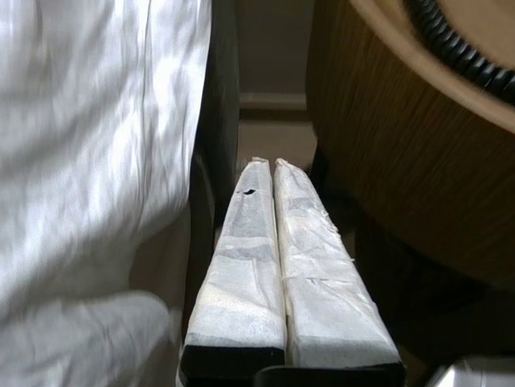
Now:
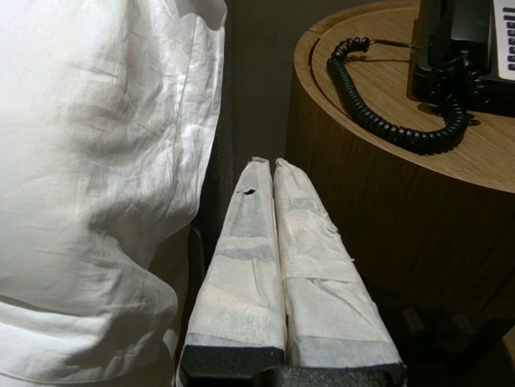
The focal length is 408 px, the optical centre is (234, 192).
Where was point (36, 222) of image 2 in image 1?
out of view
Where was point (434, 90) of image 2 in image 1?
out of view
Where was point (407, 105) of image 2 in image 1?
[514, 12]
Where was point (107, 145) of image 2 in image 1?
[16, 155]
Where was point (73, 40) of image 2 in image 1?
out of view
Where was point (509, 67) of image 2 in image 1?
out of view
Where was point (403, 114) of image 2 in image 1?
[509, 33]
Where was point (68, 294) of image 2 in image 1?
out of view
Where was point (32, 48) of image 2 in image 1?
out of view
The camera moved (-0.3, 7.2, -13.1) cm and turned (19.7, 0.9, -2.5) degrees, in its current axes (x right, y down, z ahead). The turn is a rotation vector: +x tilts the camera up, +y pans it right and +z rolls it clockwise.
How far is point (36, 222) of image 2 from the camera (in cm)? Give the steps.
In image 1: out of view, so can't triangulate
Depth by eye ≈ 24.3 cm
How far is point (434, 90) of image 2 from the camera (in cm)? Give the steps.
In image 1: out of view, so can't triangulate
Depth by eye ≈ 37.4 cm
